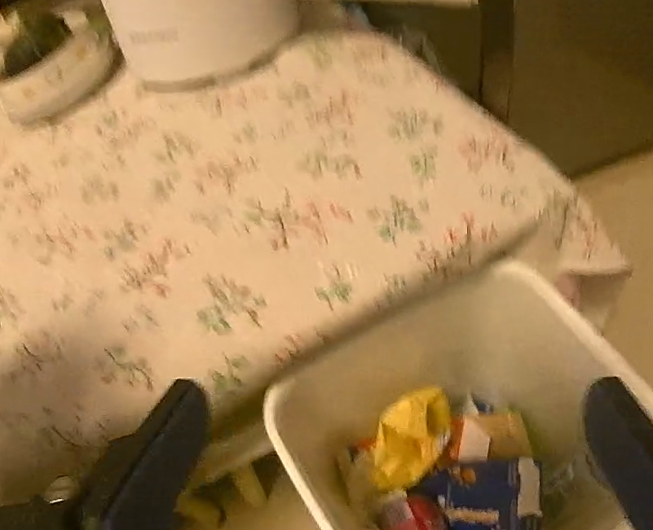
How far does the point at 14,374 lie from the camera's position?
0.32 meters

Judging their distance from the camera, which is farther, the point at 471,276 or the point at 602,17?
the point at 602,17

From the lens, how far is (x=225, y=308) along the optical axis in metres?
0.32

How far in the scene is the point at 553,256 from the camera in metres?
0.36

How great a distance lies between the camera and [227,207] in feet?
1.26

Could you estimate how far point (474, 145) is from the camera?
1.243 ft

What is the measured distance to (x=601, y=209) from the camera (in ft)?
2.29

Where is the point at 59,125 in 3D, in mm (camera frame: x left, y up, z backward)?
(328, 161, -530)

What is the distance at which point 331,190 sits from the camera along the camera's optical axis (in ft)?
1.23

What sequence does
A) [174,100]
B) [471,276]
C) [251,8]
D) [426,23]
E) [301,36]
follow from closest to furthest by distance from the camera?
[471,276], [251,8], [174,100], [301,36], [426,23]

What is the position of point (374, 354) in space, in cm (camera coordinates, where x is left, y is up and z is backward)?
(-3.5, -6.6, -36.5)

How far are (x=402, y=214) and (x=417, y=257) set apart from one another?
0.135ft

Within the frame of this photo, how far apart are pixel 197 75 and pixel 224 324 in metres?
0.31

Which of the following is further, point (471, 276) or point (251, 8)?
point (251, 8)

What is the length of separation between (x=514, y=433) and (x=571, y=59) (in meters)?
0.45

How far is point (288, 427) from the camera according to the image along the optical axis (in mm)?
340

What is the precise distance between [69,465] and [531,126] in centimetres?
62.9
